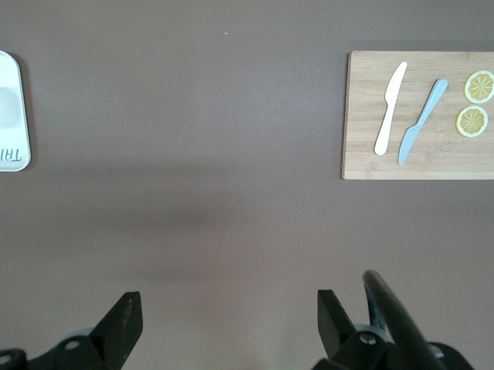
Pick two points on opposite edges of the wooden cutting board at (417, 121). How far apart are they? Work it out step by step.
True size ≈ 23.5 cm
Endpoints: (417, 52), (417, 178)
Size in pixels = 178 − 52 = 126 px
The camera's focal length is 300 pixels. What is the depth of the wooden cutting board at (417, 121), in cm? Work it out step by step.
Depth = focal length × true size / size in pixels = 300 × 23.5 / 126 = 56.0 cm
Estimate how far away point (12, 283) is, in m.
0.63
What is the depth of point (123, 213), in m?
0.60
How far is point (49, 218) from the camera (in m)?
0.60
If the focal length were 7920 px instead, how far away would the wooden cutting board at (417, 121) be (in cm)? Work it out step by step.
Depth = focal length × true size / size in pixels = 7920 × 23.5 / 126 = 1477.1 cm
